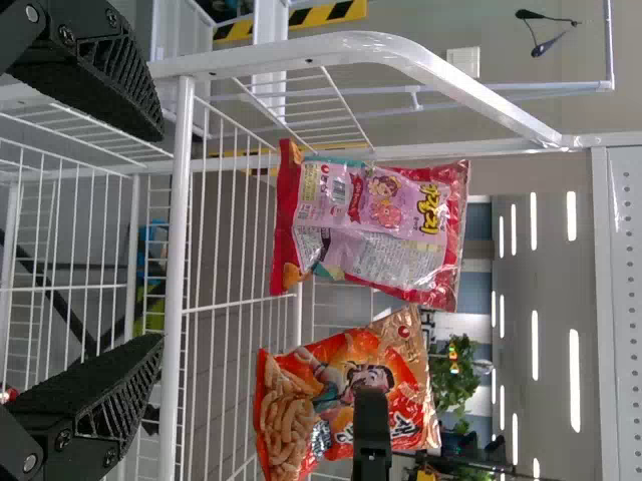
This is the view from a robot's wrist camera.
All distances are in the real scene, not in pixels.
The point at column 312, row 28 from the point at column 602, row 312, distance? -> About 1.623 meters.
